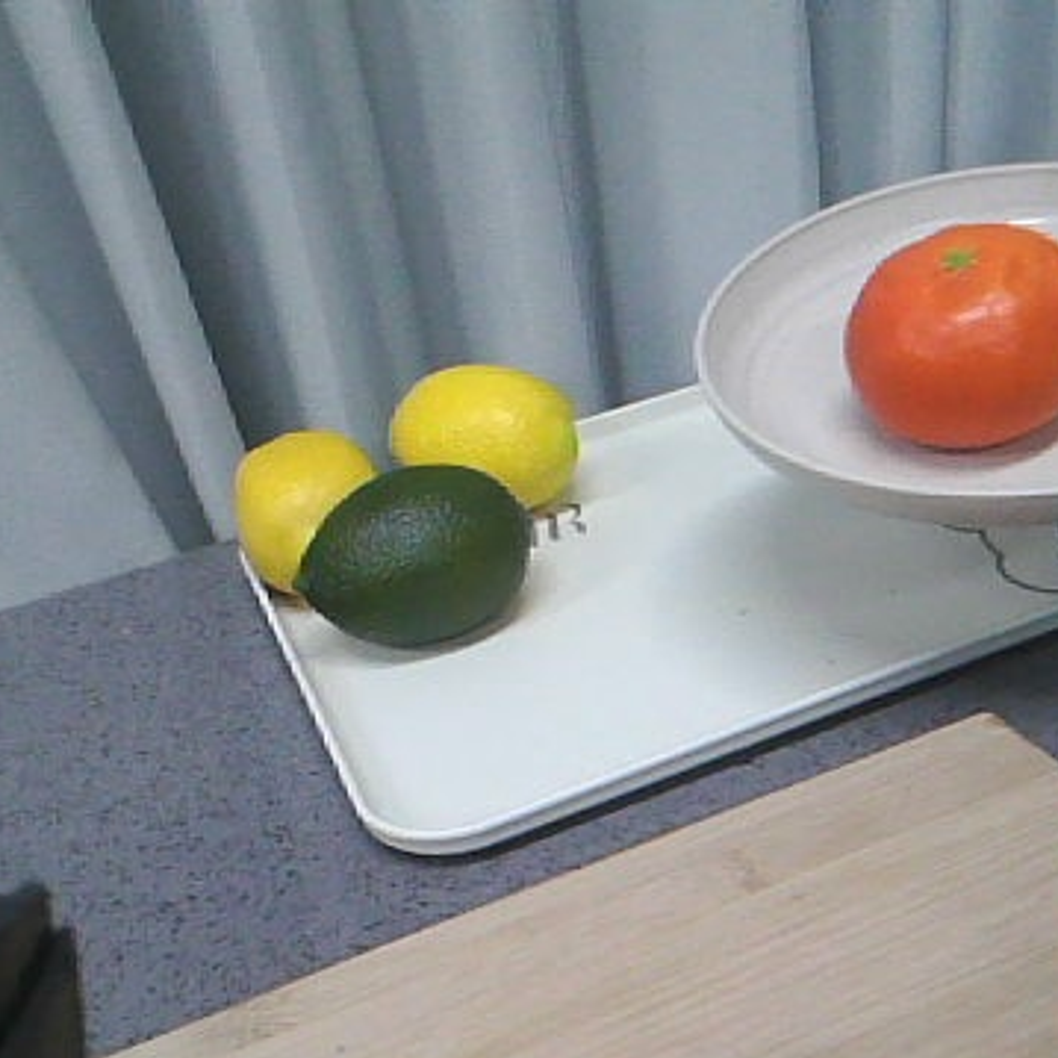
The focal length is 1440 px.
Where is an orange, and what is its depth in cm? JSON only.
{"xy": [971, 325], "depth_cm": 42.8}
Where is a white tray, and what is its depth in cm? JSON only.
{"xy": [708, 605], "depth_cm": 53.6}
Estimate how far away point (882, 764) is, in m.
0.425
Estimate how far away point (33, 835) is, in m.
0.484
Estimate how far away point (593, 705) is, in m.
0.491
